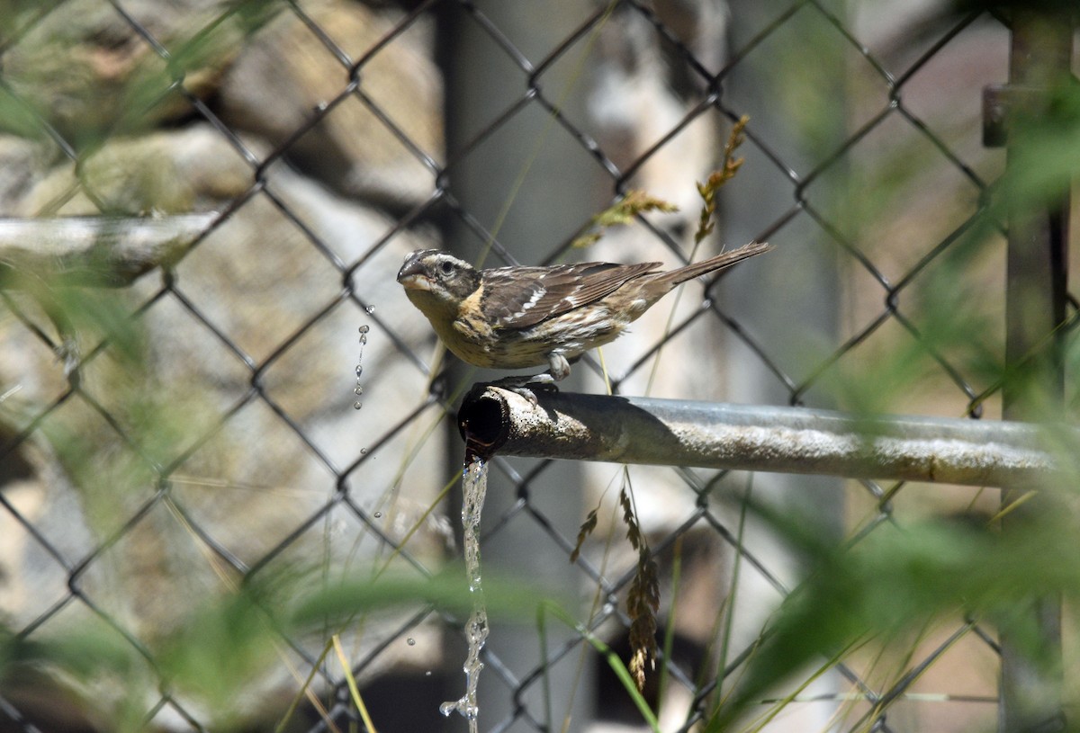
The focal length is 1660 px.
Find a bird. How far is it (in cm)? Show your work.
Pixel: (540, 307)
Edge pixels: (423, 313), (770, 248)
Span in the image = √((770 - 423)² + (313 - 248)²) = 353 px
Real span ≈ 18.2 cm
Distance from the camera = focal length · real span / span in the image = 1660 · 18.2 / 353 = 85.6 cm
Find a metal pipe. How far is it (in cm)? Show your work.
Pixel: (751, 437)
Edge pixels: (458, 420), (1054, 463)
Span in the image = √((1054 - 458)² + (463 - 420)²) = 598 px
Real span ≈ 24.0 cm
Distance from the camera = focal length · real span / span in the image = 1660 · 24.0 / 598 = 66.6 cm
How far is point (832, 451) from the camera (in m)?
0.678
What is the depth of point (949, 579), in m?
0.413
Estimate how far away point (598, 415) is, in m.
0.644
